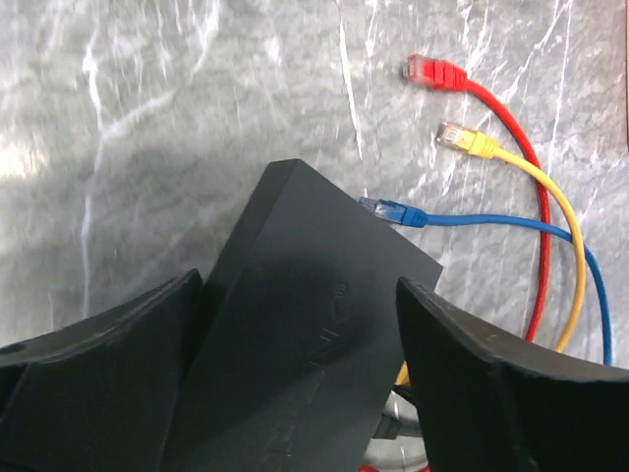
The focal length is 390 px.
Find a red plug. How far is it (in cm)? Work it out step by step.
Position in the image: (444, 76)
Endpoints: (433, 87), (439, 61)
Size in the image = √((439 − 433)² + (87 − 61)²) = 27 px
Actual size ≈ 1.3 cm
Depth = focal length × actual size / size in the image = 390 × 1.3 / 27 = 18.8 cm
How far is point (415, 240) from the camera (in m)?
0.217
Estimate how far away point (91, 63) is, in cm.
12.8
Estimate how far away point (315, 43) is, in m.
0.172
